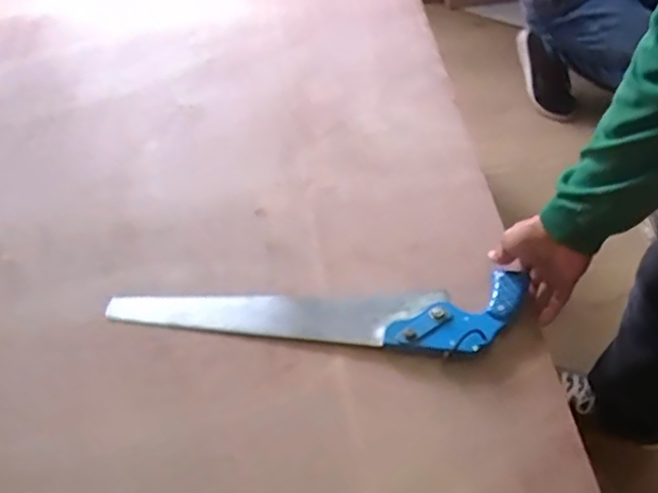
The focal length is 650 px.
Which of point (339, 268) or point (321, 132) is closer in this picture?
point (339, 268)

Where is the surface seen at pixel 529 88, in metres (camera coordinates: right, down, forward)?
(0.472, -0.370, 1.501)

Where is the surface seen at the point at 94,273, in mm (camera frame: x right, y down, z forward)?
(-288, 35, 850)

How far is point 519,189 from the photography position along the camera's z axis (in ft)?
4.569

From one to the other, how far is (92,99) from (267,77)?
0.271 metres

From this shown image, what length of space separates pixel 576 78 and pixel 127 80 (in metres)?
0.981

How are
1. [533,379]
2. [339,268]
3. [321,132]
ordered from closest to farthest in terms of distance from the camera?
[533,379] < [339,268] < [321,132]

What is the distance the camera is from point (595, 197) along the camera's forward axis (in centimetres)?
57.4

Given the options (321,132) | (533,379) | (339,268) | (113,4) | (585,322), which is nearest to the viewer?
(533,379)

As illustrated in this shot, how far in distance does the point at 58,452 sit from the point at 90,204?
13.30 inches

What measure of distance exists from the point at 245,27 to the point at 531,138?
67.6 cm

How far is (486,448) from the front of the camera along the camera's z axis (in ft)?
2.130

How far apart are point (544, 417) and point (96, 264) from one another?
0.575m

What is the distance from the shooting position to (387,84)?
101.0cm

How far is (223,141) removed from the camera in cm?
98.4

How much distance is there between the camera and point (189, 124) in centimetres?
101.3

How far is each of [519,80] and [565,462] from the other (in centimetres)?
109.3

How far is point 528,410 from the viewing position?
66.6 centimetres

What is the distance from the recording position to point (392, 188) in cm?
90.3

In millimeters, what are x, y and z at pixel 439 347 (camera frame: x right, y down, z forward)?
(123, 112, 706)

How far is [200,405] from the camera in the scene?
0.718m

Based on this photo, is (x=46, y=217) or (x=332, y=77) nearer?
(x=46, y=217)

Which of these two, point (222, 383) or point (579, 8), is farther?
point (579, 8)
